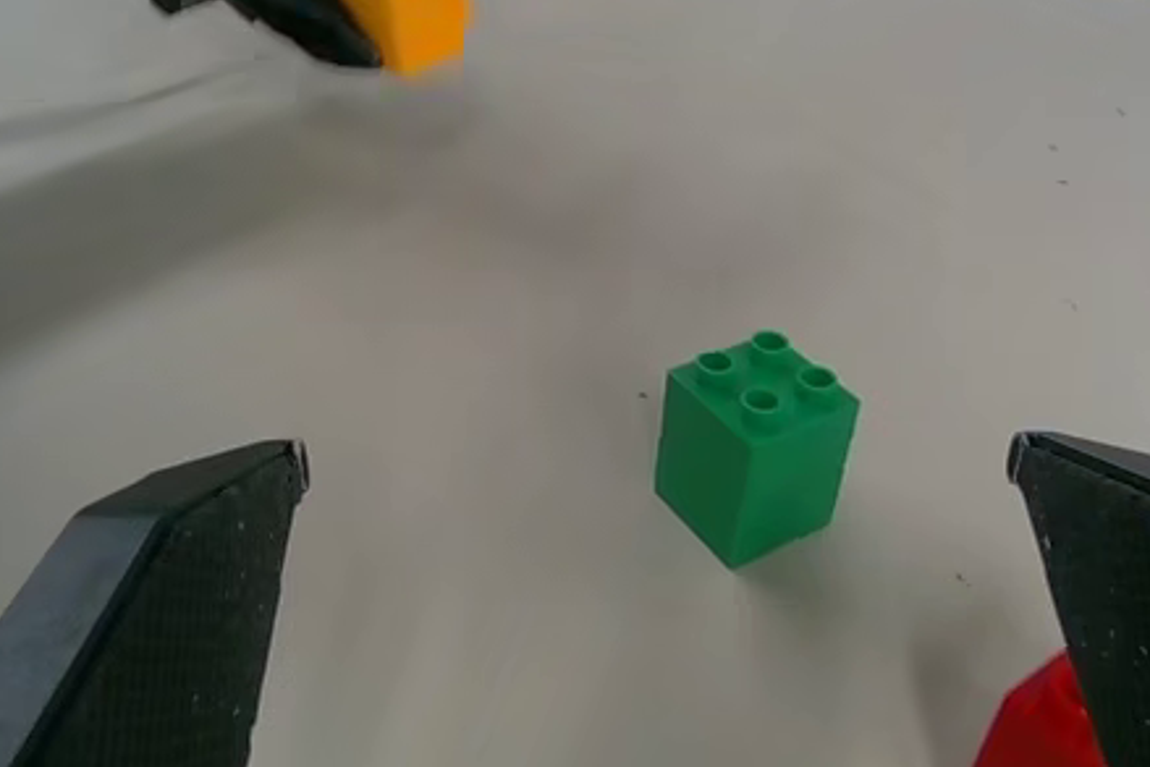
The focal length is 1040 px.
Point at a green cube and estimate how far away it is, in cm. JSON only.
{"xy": [755, 420], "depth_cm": 21.9}
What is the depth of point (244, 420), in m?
0.280
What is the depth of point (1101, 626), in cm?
8.7
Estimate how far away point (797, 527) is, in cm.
24.4
